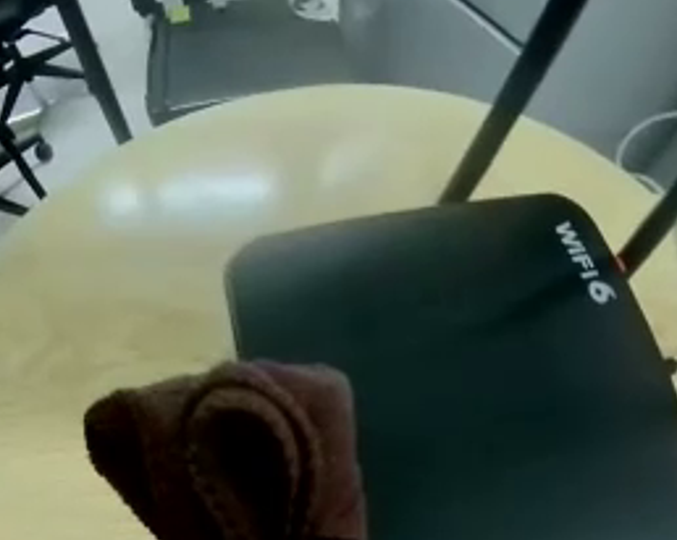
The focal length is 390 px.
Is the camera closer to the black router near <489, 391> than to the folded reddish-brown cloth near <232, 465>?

No

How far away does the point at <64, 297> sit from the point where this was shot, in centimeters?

It's 18.7 cm away.

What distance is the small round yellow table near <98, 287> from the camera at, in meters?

That's 0.193 m.

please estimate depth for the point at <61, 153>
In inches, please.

About 46.5 in.

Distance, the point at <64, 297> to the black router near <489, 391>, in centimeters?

Looks like 21.7 cm.

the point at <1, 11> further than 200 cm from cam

No

